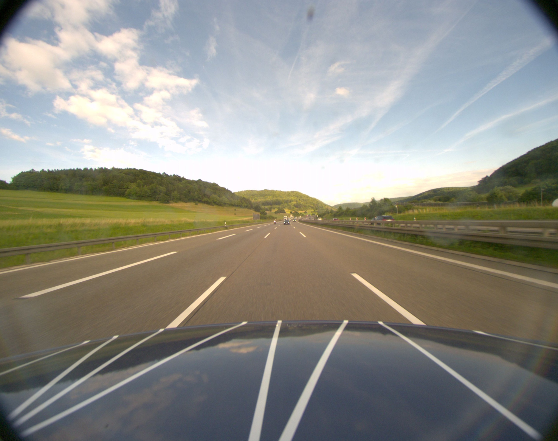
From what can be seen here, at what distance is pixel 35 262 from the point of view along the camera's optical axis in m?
9.46

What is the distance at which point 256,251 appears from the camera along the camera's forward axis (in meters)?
10.4

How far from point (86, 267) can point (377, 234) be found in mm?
16696

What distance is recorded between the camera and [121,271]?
6879mm

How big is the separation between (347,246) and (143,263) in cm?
1001

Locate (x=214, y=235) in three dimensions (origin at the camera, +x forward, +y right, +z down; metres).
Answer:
(21.57, -7.17, 1.45)

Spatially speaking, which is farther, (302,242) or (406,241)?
(302,242)

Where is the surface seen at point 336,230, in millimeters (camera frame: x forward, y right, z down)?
(24595, 7023, 949)

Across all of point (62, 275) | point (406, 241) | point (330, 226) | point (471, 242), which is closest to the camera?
point (62, 275)

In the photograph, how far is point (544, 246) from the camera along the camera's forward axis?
5338 mm

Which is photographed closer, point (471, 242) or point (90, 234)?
point (471, 242)

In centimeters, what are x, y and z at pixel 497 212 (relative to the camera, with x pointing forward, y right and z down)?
(2639, 2931, -142)

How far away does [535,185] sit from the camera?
174ft

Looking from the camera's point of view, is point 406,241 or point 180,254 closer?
point 180,254

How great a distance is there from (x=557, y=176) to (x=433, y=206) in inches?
1075

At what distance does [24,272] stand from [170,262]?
482 cm

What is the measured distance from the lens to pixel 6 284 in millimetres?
5803

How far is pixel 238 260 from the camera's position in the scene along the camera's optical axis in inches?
322

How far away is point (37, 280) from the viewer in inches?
239

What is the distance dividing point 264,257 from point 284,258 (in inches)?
37.8

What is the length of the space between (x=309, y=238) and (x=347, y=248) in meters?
6.04

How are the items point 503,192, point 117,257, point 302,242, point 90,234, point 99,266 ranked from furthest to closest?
point 503,192
point 90,234
point 302,242
point 117,257
point 99,266

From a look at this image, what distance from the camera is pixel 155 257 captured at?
9.34 meters
